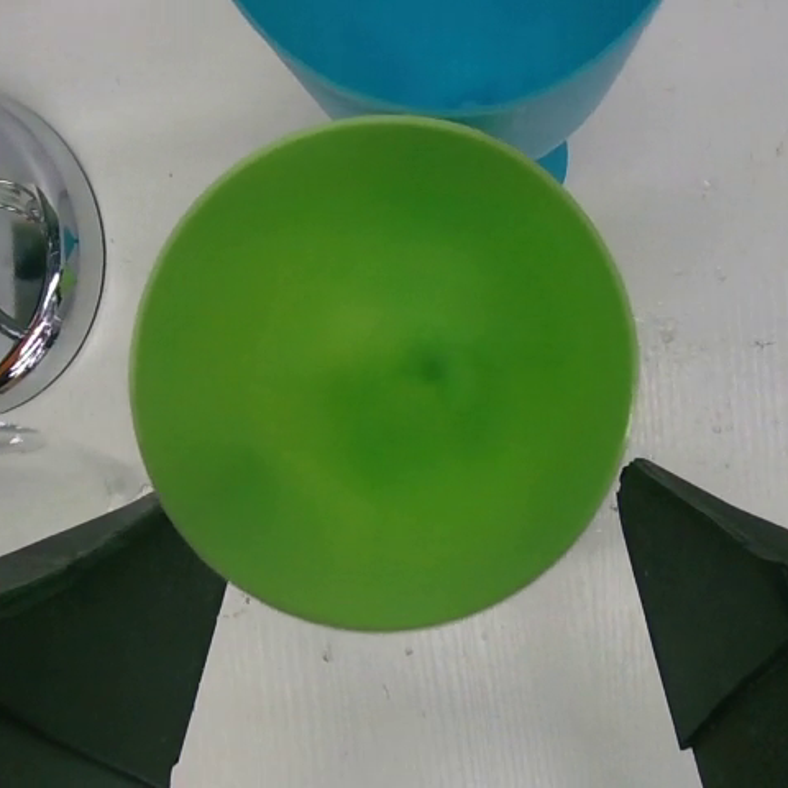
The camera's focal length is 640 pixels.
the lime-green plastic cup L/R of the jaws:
left
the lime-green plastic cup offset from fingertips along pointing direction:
2 cm
